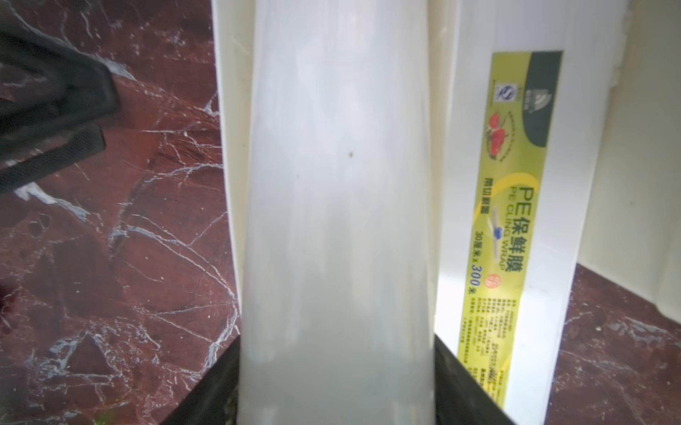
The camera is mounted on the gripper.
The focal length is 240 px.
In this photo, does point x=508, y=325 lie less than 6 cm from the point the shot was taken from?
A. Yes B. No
B
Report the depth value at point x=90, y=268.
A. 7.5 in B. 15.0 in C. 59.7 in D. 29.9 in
A
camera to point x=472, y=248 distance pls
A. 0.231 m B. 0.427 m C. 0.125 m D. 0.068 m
C
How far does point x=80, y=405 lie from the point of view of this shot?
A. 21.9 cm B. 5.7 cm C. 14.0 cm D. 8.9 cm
A
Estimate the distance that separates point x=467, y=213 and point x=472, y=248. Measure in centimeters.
1.8 cm
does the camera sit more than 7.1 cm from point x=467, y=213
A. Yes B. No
A
